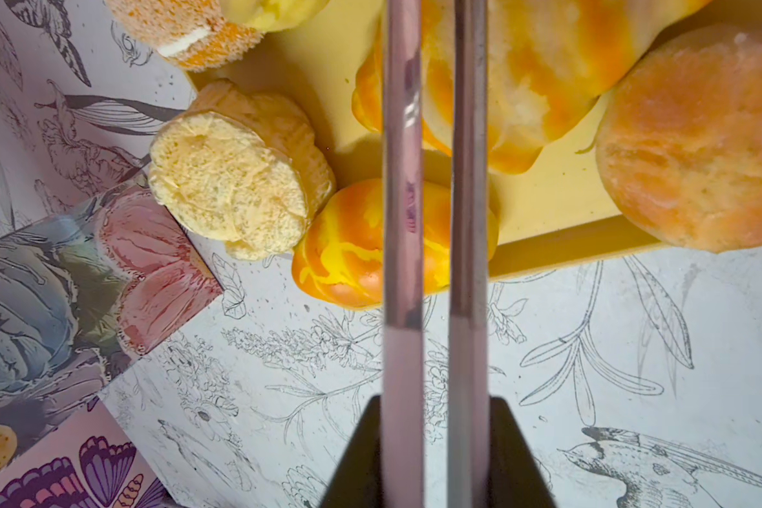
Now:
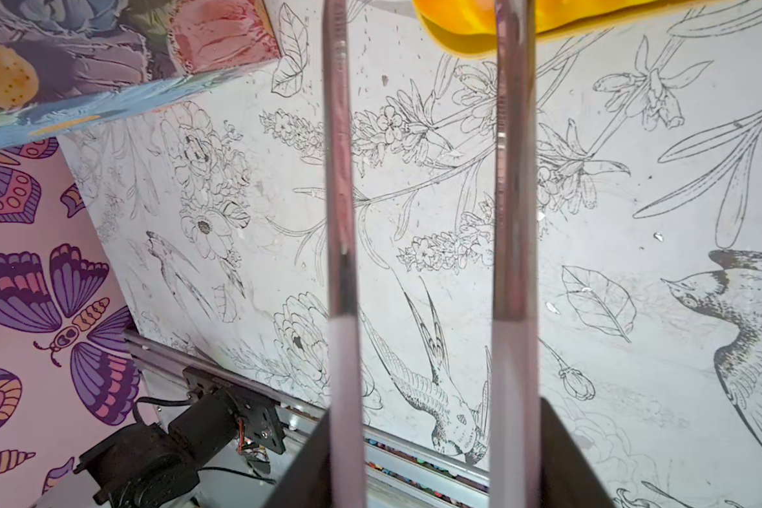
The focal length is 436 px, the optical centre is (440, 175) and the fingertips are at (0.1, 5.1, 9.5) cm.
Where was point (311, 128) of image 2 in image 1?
[264, 342]
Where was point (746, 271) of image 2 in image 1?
[612, 442]
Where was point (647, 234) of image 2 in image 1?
[534, 417]
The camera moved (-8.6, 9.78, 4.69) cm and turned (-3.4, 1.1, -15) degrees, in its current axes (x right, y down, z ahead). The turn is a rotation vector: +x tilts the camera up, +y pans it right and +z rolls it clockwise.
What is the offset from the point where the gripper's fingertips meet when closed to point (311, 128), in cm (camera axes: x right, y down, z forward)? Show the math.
In image 1: (264, 342)
Lens distortion: small, but non-square pixels can throw off triangulation
Depth ≈ 32.4 cm
Right of the camera ≈ -9.5 cm
Down from the camera ≈ -3.2 cm
From the fingertips = (right, down, depth) − fingertips = (-9.5, -3.2, 32.4) − (0.1, 5.1, 9.5) = (-9.6, -8.3, 22.9) cm
Is that point where the fingertips would close? no
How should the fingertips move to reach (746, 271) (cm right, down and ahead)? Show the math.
In image 1: (612, 442)
Lens distortion: small
With the camera's turn undone = (612, 442) rotated by (3.4, -1.1, 15) degrees = (528, 439)
Disparity in x = 528 − 746 = -218 px
Pixels from centre = 528 − 440 = 88 px
Depth = (focal length × move right − pixels from centre × move ahead) / disparity = (436 × (-8.6) − 88 × 4.69) / (-218) = (-3749.6 − 412.72) / (-218) = -4162.32 / (-218) = 19.1 cm
Right of the camera ≈ 13.4 cm
Down from the camera ≈ 3.9 cm
From the fingertips = (right, down, depth) − fingertips = (13.4, 3.9, 19.1) − (0.1, 5.1, 9.5) = (13.3, -1.2, 9.6) cm
Is that point where the fingertips would close? no
